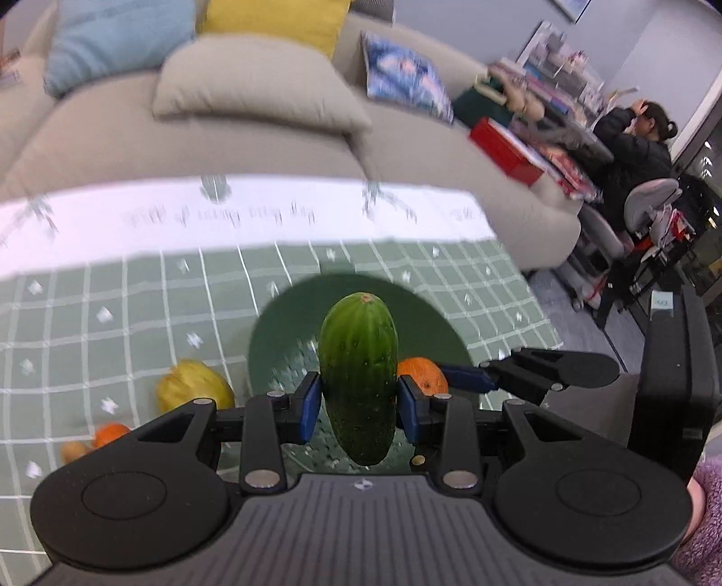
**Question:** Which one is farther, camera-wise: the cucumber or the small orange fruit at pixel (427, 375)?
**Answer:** small orange fruit

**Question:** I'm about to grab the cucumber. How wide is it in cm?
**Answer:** 3.0

